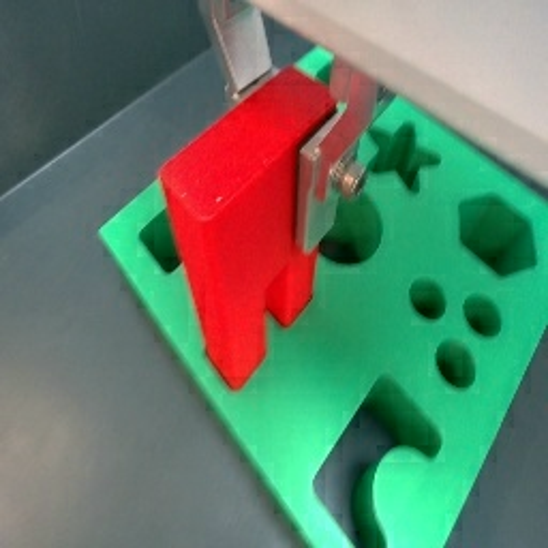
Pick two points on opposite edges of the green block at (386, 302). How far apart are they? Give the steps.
Real span ≈ 23.9 cm
Endpoints: (221, 417), (537, 197)
Span in pixels = √((537 − 221)² + (417 − 197)²) = 385 px
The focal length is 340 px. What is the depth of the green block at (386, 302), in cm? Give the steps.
Depth = focal length × real span / span in pixels = 340 × 23.9 / 385 = 21.1 cm
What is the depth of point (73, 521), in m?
0.19
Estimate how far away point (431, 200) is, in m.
0.23
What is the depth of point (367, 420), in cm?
21.6
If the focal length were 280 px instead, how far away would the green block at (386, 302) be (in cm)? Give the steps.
Depth = focal length × real span / span in pixels = 280 × 23.9 / 385 = 17.4 cm
